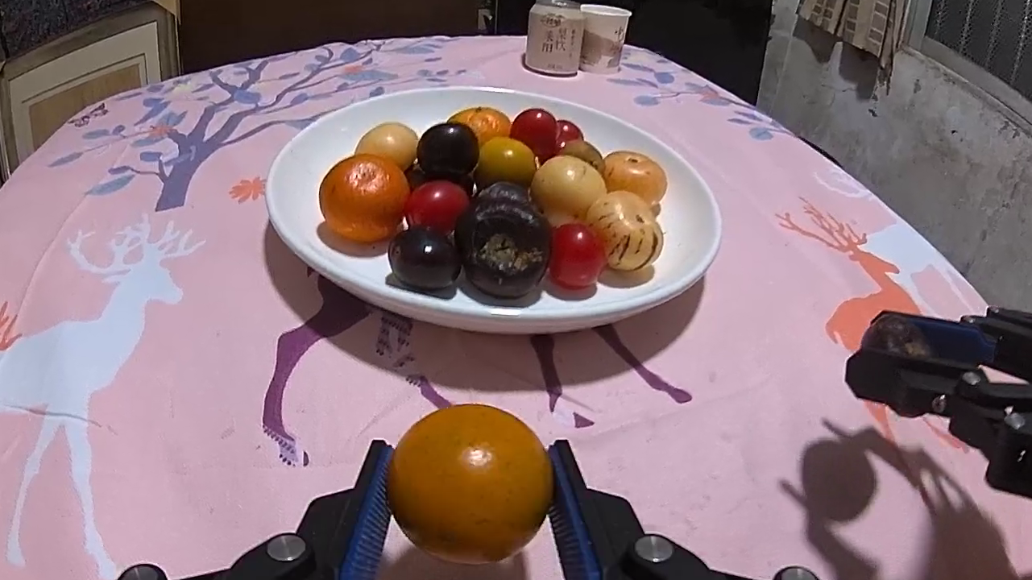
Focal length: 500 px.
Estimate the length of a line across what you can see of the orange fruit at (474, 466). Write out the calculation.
Actual size: about 3.5 cm
Edge pixels: (453, 561), (489, 406)
Apparent size = sqrt((489 - 453)^2 + (561 - 406)^2) = 159 px
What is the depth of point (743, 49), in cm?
131.6
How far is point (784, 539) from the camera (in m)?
0.15
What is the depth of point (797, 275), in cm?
26.9
